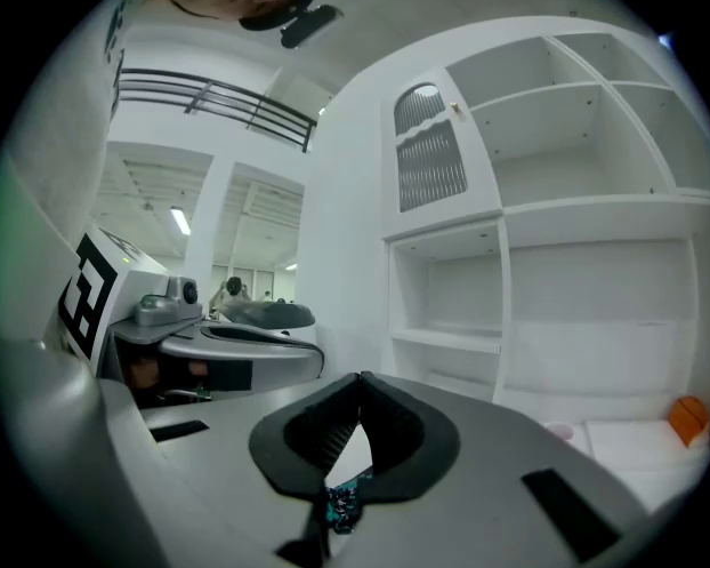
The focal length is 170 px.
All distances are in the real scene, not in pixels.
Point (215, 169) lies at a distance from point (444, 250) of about 179.6 centimeters.
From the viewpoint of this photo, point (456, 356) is 51.9 centimeters away.
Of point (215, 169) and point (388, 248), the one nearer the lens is point (388, 248).
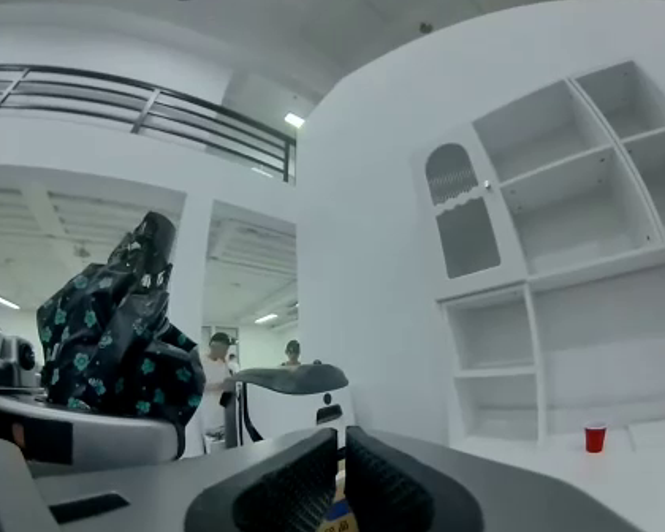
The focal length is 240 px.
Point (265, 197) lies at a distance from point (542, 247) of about 189.4 centimeters.
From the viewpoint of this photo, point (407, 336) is 102.0 centimeters away.
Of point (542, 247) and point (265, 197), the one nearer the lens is point (542, 247).
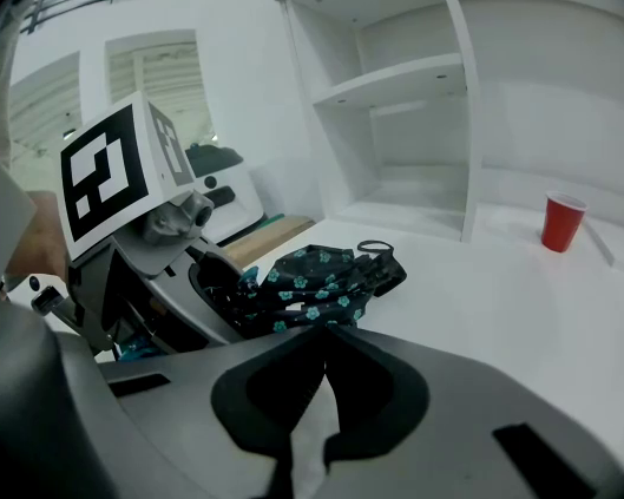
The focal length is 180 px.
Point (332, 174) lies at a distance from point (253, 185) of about 63.9 centimeters.
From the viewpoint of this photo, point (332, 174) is 37.9 centimeters away.
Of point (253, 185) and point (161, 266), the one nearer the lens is point (161, 266).
